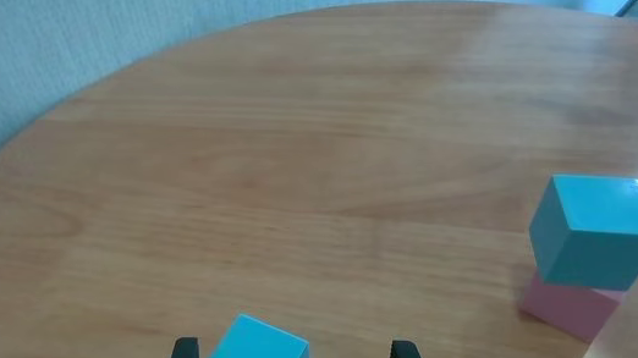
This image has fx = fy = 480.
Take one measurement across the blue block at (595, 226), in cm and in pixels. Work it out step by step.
Actual size ≈ 4.1 cm
Endpoints: (592, 287), (598, 176)
Size in the image = √((598 - 592)² + (287 - 176)²) = 111 px
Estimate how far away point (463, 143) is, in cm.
29.8
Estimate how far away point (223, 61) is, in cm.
41.4
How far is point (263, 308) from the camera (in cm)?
22.6
